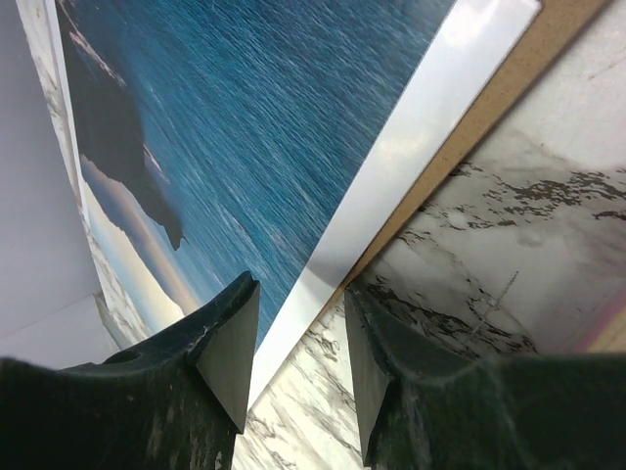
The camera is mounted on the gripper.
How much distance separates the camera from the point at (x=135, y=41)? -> Depth: 19.8 centimetres.
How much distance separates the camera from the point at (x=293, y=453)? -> Depth: 25.9 centimetres.
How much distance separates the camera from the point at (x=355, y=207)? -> Depth: 12.8 centimetres.
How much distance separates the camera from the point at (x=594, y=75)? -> Depth: 7.3 centimetres.
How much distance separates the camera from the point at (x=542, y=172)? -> Depth: 8.7 centimetres.
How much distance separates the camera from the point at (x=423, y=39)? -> Depth: 9.2 centimetres.
